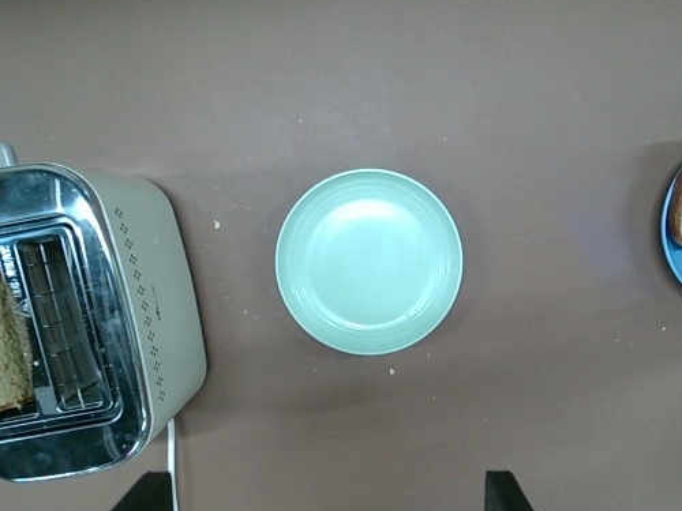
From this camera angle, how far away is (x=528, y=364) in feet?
1.928

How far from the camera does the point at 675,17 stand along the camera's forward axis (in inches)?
21.81

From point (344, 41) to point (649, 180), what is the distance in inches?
14.37

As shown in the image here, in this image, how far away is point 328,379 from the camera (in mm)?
598

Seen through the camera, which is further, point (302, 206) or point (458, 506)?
point (458, 506)

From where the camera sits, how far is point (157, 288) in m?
0.482

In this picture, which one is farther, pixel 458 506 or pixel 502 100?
pixel 458 506

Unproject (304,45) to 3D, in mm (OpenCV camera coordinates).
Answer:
(-38, -222, 571)

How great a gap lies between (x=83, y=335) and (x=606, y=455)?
1.871 ft

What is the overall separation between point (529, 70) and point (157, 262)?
42.9cm

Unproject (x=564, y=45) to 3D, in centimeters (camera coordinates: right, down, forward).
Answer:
(23.8, -22.3, 56.1)

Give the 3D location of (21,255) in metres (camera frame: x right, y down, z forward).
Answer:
(-0.245, 0.000, 0.414)

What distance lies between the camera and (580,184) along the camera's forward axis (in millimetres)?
571

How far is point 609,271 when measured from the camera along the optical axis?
0.577 m

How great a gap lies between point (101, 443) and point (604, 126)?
57.9cm

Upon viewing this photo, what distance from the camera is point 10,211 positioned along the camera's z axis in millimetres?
407

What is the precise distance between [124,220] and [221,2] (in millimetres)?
272

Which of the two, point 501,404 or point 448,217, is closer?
point 448,217

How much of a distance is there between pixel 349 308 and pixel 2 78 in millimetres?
447

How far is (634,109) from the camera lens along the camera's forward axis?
563mm

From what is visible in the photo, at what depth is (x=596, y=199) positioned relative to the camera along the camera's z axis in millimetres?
571
